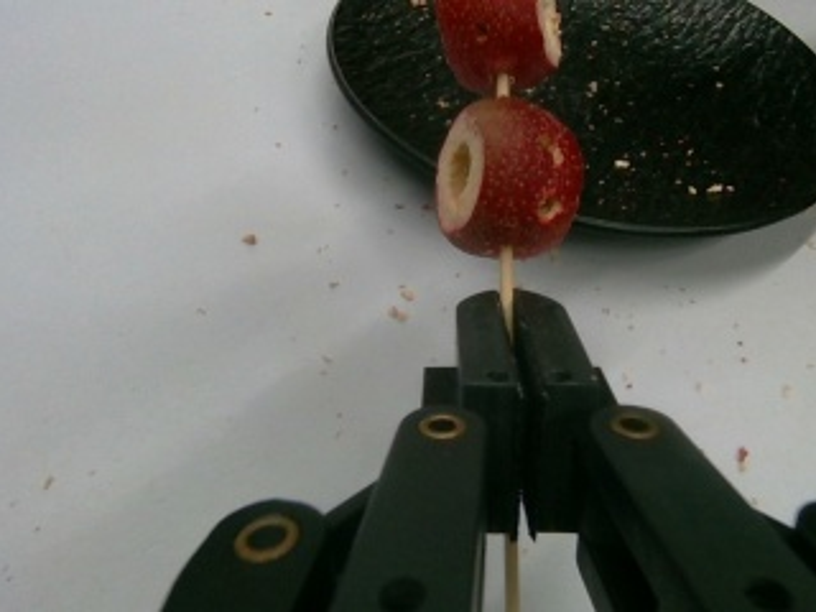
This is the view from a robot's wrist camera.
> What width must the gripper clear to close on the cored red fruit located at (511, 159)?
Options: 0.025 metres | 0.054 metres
0.025 metres
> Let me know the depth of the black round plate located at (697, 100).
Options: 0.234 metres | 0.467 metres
0.234 metres
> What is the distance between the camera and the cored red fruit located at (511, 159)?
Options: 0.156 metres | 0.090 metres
0.090 metres
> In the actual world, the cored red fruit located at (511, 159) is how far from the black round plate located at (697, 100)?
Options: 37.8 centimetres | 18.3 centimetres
18.3 centimetres
